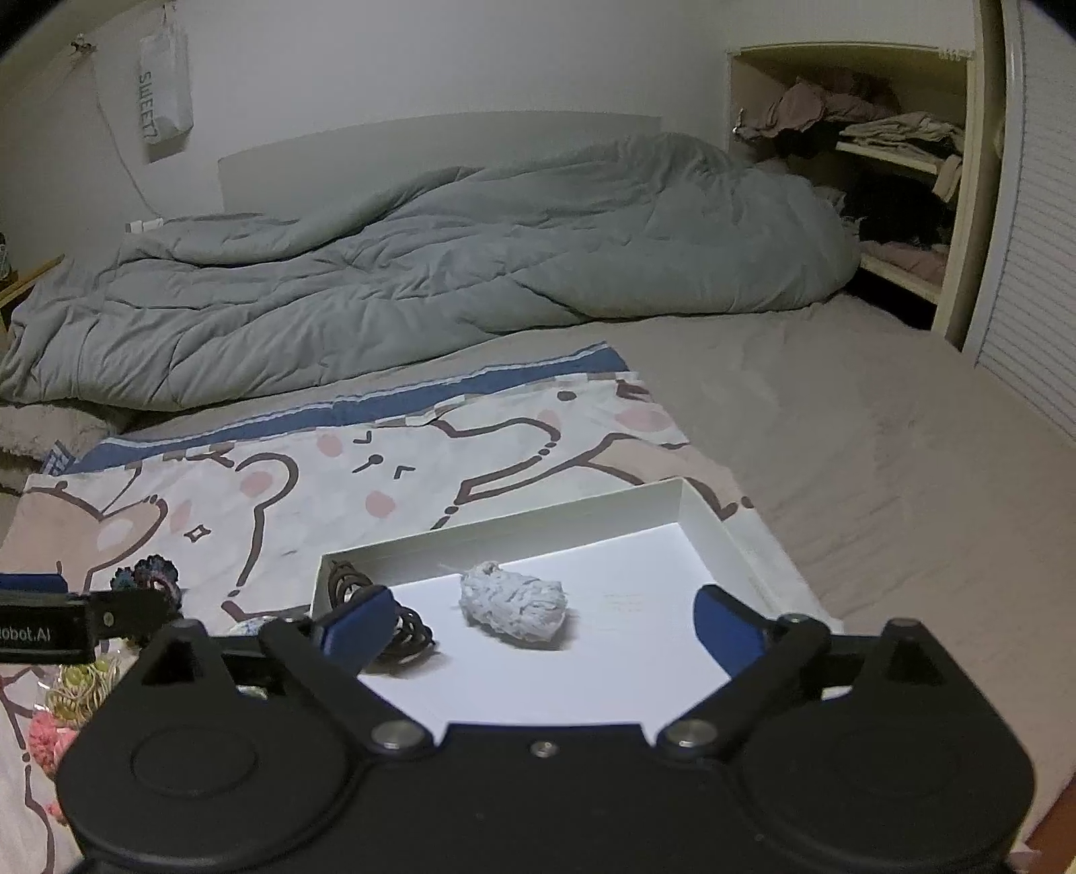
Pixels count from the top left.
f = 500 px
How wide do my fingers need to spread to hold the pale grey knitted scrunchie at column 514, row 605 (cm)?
5cm
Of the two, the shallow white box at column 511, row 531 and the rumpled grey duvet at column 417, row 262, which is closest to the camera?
the shallow white box
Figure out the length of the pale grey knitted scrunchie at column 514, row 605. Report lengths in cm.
8cm
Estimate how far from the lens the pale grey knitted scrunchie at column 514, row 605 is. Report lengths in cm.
33cm
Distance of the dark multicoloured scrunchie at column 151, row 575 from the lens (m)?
0.34m
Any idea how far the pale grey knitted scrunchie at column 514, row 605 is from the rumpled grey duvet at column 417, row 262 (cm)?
68cm
